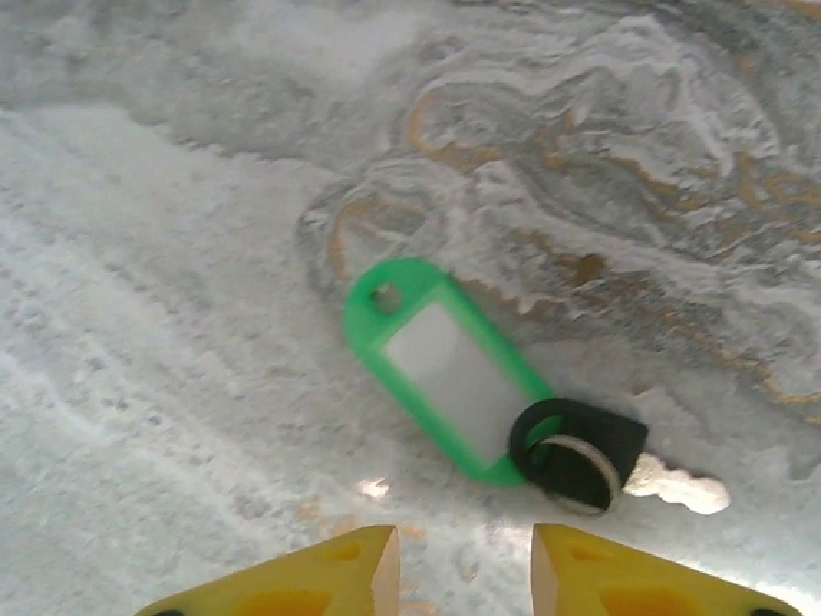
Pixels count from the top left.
<question>Any idea how wide the green tag at [424, 338] is (cm)?</question>
<answer>2.2</answer>
<question>How long is it, the green tag at [424, 338] (cm)?</question>
<answer>3.9</answer>
<question>Estimate how far the green tag at [424, 338] lies from the key at [701, 494] in the physical scene. Report lengths in cm.</question>
<answer>5.8</answer>
